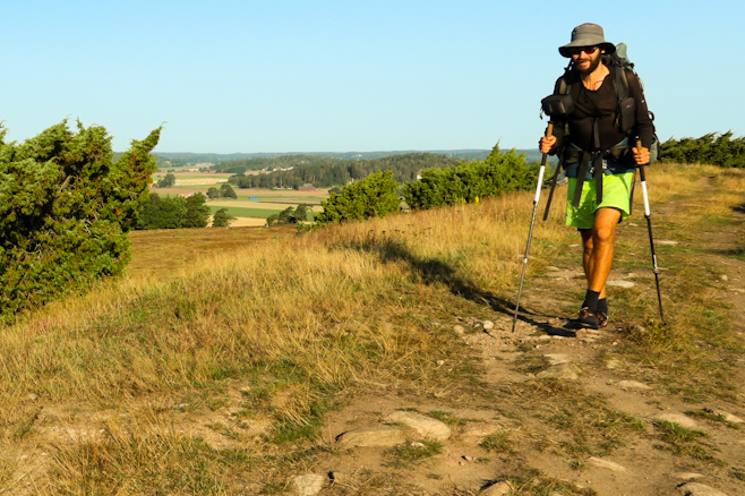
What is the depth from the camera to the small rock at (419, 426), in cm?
343.0
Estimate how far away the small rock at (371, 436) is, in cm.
328.9
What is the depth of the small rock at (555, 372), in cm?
435.2
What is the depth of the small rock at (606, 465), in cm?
302.9
